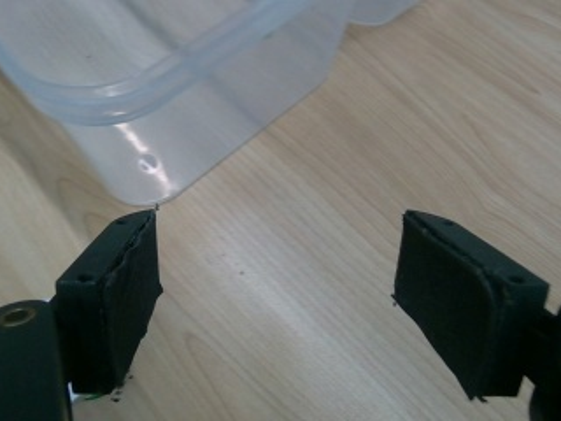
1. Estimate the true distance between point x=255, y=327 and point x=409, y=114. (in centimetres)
17cm
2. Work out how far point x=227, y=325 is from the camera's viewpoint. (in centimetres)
19cm
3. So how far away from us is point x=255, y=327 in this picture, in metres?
0.20m
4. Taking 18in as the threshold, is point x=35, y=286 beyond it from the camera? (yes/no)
no
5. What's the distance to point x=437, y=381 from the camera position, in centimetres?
20cm
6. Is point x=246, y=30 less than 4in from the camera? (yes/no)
no
